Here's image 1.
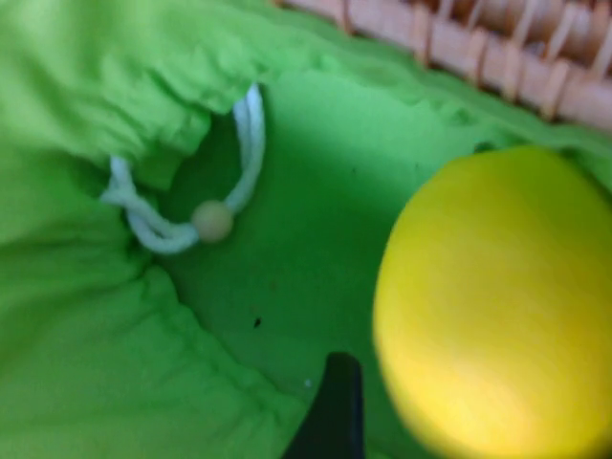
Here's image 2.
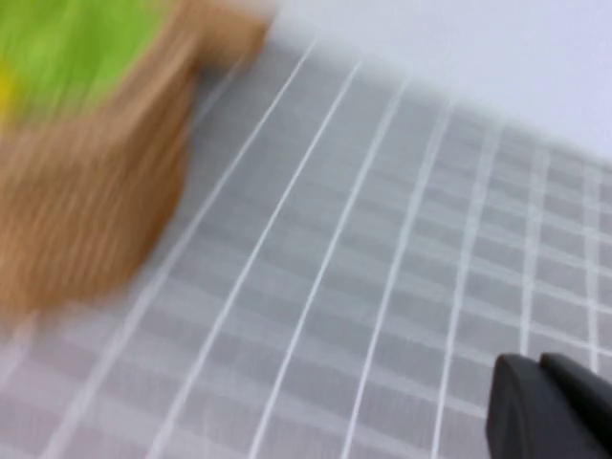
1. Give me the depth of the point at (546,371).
10.5 cm
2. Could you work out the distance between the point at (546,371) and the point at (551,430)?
2.1 cm
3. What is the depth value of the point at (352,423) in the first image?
8.8 cm
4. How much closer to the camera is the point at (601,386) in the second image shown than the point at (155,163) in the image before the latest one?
9.4 cm
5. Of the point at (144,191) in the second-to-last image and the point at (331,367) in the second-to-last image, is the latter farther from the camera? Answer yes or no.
No
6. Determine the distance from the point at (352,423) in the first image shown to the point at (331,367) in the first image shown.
1.9 cm
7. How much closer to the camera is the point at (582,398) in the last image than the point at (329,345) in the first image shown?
9.5 cm
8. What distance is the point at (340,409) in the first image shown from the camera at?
9.1 cm
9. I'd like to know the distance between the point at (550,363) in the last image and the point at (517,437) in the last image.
2.2 cm
